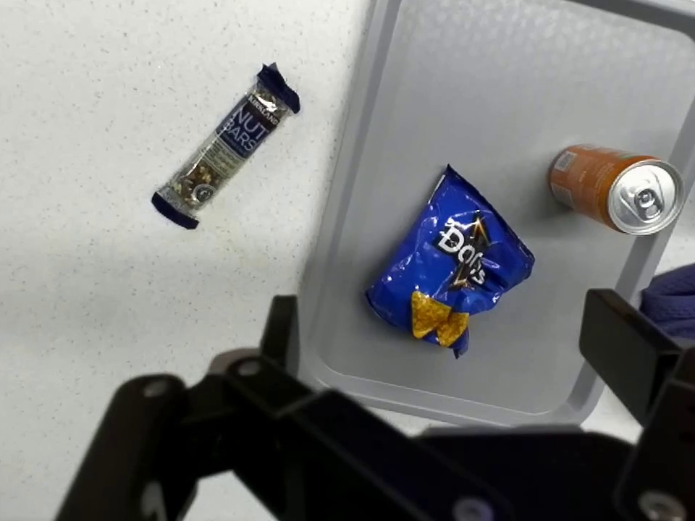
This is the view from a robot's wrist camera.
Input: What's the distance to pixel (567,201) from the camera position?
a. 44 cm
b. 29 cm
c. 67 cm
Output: a
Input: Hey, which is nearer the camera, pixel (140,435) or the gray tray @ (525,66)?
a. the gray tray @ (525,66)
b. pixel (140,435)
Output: b
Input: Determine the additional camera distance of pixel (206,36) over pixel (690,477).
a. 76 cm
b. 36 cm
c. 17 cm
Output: b
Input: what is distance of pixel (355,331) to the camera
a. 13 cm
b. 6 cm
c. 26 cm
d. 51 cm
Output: d
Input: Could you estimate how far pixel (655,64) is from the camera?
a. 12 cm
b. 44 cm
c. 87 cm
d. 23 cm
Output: b
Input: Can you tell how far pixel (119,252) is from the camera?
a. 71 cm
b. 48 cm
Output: b
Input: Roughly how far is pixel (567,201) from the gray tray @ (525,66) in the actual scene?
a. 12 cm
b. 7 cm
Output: a
